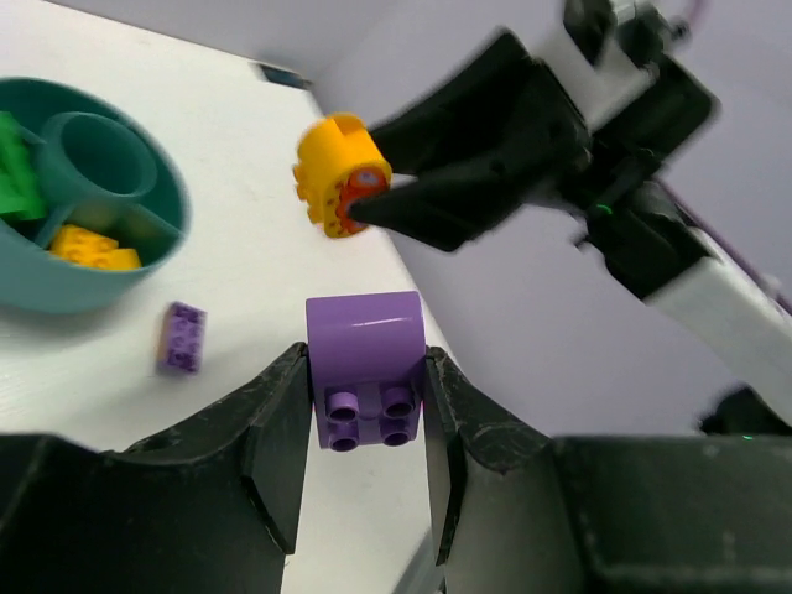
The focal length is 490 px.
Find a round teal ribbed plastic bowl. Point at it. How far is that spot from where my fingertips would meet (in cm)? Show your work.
Where the fingertips would meet: at (369, 356), depth: about 14.9 cm
Round teal ribbed plastic bowl: at (87, 151), depth: about 34.1 cm
Ahead = object depth - fingertip depth = 34.1 - 14.9 = 19.2 cm
Right of the fingertips: about -20.7 cm
Down from the fingertips: about -12.3 cm
Total distance = sqrt(ahead^2 + right^2 + down^2) = sqrt(19.2^2 + (-20.7)^2 + (-12.3)^2) = 30.8 cm
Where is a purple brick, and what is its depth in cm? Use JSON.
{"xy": [366, 340], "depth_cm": 13.1}
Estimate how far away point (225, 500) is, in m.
0.069
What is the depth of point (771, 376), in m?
0.383
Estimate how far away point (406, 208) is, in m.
0.259
